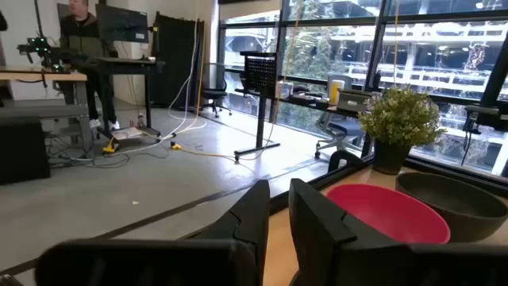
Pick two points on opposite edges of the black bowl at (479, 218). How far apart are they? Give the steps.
Physical span ~ 15.0 cm
Edges: (426, 173), (489, 235)
Span in pixels = sqrt((489 - 426)**2 + (235 - 173)**2) = 88 px
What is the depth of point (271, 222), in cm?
43.0
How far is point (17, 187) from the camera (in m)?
2.048
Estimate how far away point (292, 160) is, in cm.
315.1
